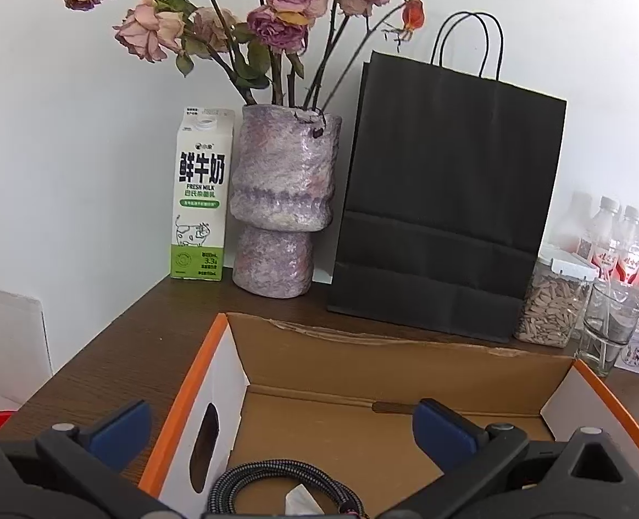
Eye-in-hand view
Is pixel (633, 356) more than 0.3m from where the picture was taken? yes
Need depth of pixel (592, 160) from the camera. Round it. 0.54m
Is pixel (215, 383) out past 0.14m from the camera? yes
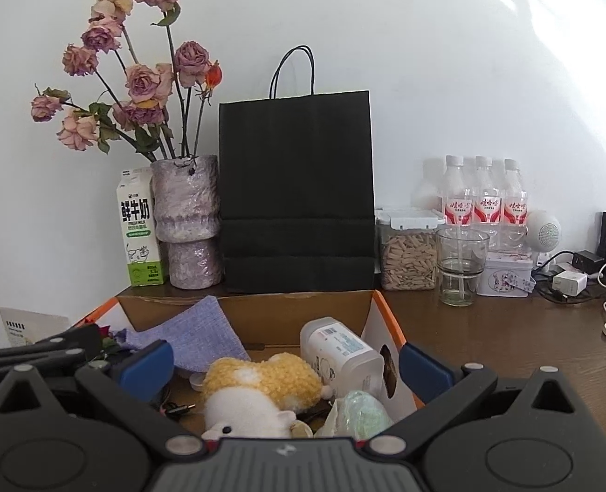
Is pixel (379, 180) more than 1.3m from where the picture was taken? no
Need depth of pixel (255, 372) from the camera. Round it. 0.26m
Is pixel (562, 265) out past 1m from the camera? no
